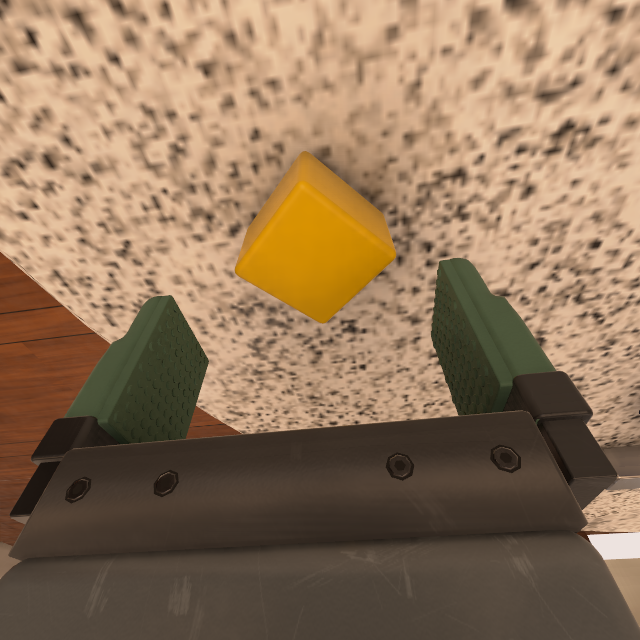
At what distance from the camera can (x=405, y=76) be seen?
12.9cm

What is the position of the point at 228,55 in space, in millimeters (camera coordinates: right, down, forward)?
(-34, -98, 125)

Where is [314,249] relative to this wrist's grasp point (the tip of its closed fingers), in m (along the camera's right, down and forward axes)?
(0.002, -0.027, 0.003)

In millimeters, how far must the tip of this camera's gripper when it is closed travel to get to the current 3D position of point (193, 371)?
50

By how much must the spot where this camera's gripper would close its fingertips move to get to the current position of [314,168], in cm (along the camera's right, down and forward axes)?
(0.2, -5.9, 0.3)

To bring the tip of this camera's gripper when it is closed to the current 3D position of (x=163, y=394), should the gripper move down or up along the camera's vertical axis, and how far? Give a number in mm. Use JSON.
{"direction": "down", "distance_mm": 25}

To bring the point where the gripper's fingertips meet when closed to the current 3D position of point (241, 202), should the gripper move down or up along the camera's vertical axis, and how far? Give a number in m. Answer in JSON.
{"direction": "up", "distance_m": 0.055}

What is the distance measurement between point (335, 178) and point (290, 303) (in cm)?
5.8

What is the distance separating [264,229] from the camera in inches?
5.10

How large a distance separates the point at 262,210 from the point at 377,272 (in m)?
0.06

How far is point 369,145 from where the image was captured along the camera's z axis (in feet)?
0.48

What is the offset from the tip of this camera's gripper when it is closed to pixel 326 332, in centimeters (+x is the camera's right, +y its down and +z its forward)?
(0.8, 0.9, 8.9)

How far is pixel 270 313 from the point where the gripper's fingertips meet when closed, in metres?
0.08

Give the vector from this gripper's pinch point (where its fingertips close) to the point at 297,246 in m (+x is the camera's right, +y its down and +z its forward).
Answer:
(-0.005, -0.028, 0.002)

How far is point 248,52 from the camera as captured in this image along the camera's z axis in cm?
12.4

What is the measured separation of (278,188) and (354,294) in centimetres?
5.7

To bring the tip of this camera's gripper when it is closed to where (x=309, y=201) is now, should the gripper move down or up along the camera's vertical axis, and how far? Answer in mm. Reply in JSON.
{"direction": "up", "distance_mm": 41}

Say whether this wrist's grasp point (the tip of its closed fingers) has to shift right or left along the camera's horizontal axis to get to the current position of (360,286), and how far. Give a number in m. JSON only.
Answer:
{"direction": "right", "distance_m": 0.022}

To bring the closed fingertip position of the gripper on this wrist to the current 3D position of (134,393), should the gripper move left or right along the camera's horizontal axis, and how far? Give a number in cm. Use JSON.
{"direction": "left", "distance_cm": 4.8}

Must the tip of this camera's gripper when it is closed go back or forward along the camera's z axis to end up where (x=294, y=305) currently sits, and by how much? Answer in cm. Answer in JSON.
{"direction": "forward", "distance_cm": 2.2}
